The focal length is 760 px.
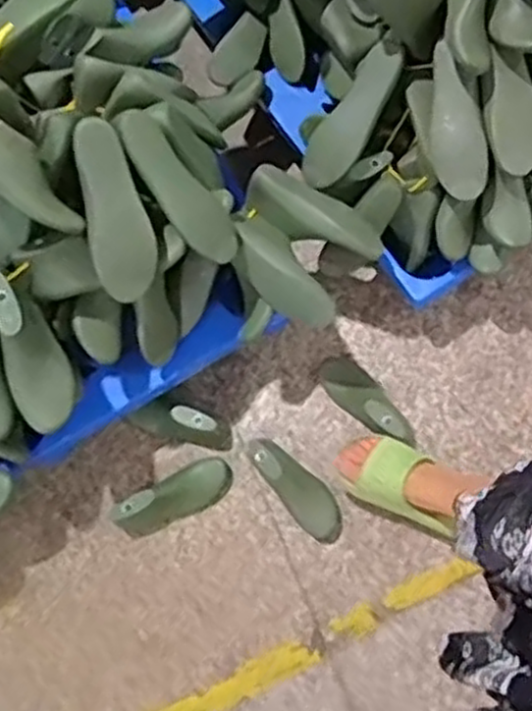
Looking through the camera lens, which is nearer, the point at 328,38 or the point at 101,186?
the point at 101,186

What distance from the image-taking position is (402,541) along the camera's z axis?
1.168 m

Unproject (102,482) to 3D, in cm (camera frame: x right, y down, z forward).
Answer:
(-25.4, 19.9, 128.1)

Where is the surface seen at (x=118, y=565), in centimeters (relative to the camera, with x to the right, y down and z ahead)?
(-21.9, 31.7, 123.9)

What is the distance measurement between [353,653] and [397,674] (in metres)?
0.068

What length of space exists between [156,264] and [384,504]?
0.486 m

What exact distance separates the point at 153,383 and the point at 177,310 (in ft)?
0.406

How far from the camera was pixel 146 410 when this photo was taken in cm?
128.2

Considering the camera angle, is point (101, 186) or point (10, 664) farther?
point (10, 664)

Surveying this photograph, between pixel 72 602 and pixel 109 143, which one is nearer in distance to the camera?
pixel 109 143

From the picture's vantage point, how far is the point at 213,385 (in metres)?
1.298

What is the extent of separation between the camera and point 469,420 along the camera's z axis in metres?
1.207

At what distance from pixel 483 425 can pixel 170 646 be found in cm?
57.6

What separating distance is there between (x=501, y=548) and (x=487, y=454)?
491 millimetres

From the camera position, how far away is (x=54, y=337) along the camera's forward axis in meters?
1.080

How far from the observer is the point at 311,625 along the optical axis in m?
1.169

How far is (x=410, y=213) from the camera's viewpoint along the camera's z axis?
115.3cm

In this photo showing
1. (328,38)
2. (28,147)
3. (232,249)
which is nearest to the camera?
(28,147)

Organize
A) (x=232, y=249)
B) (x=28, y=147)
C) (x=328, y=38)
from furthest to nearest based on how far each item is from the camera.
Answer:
(x=328, y=38)
(x=232, y=249)
(x=28, y=147)

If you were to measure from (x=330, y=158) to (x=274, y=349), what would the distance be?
1.103 feet

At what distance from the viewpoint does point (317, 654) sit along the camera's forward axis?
1156mm

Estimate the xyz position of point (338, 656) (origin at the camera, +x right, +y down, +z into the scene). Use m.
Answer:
(0.110, 0.438, 1.149)

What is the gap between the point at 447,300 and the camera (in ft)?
4.167
